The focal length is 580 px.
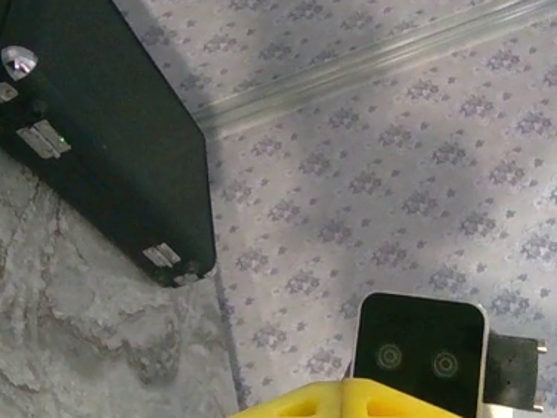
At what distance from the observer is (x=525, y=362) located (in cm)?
18.2

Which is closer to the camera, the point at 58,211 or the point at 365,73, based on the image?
the point at 58,211

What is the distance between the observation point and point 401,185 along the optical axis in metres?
0.839

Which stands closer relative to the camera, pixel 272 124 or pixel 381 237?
pixel 381 237

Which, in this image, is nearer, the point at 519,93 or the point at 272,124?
the point at 519,93

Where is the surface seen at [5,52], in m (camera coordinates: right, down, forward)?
(-0.175, -0.101, 0.383)

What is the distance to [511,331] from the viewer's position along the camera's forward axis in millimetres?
724

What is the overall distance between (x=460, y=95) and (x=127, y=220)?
1.860 ft

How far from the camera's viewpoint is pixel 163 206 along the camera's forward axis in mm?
519

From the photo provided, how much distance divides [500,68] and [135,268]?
0.615 metres

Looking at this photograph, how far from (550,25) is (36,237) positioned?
2.575 ft

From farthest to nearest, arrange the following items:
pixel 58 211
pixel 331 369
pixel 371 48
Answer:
1. pixel 371 48
2. pixel 331 369
3. pixel 58 211

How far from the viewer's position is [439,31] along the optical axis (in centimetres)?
86.8

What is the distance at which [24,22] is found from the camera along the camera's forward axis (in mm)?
407

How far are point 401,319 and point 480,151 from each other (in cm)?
69.1

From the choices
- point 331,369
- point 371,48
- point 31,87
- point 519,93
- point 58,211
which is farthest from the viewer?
point 371,48

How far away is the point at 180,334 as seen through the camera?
62.5 cm

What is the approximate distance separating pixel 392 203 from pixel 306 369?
10.36 inches

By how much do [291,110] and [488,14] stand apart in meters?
0.340

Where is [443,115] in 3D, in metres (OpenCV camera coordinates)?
(0.251, -0.141, 0.858)

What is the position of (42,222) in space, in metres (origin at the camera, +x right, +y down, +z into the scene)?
(-0.179, 0.010, 0.456)

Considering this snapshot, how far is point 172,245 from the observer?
1.790ft

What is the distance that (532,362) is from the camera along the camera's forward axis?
0.599 ft
